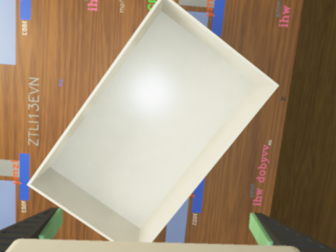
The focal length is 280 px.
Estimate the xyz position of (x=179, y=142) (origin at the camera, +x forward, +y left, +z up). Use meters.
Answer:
(0.439, -0.018, -0.027)

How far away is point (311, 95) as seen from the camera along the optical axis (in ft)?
3.034

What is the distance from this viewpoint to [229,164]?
452 millimetres

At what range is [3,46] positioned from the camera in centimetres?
40.2

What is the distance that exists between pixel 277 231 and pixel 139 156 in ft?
1.037

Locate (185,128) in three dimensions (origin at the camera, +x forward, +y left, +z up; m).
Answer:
(0.435, -0.027, -0.004)

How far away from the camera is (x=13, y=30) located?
399mm

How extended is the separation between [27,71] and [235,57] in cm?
30.0

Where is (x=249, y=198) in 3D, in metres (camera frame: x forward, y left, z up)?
(0.464, -0.131, -0.118)

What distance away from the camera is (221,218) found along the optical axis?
46.7 cm

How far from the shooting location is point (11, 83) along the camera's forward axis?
1.351 feet

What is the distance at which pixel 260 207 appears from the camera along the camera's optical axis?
46.8cm

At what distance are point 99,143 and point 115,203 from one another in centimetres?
10.1

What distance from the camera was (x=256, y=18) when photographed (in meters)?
0.416

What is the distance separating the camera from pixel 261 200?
46.6cm
